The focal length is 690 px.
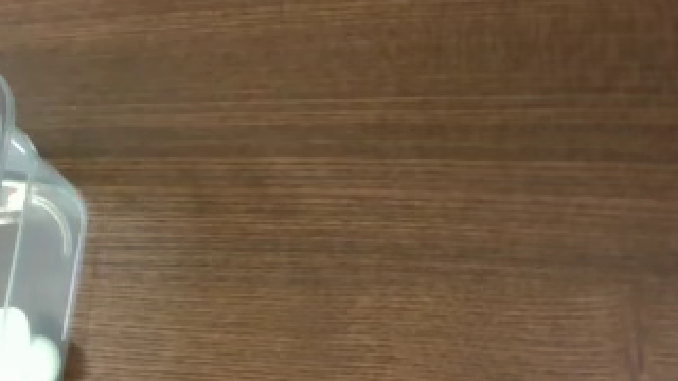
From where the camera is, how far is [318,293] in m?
0.259

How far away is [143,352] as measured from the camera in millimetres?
252

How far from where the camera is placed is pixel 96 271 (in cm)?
26.0

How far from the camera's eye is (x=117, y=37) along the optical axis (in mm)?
287

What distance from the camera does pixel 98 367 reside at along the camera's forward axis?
0.822 feet

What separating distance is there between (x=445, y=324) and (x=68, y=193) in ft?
0.504

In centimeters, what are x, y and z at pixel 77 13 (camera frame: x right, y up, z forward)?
(-11.7, 8.0, 29.1)

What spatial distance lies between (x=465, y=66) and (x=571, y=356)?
11.3 centimetres

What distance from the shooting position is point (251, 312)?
257 mm

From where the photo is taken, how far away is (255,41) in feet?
0.939

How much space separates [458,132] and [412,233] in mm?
44

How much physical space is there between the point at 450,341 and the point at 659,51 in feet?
0.448

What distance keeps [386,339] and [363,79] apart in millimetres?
102

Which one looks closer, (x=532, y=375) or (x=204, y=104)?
(x=532, y=375)

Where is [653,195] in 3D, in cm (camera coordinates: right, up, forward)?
(10.9, -0.2, 26.9)

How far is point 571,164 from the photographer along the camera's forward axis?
0.272m

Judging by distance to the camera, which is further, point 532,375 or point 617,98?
point 617,98

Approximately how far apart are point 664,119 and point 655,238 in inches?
1.77

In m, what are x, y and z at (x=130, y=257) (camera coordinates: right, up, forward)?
(-0.082, -0.026, 0.262)

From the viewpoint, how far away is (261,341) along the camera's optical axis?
0.254 metres
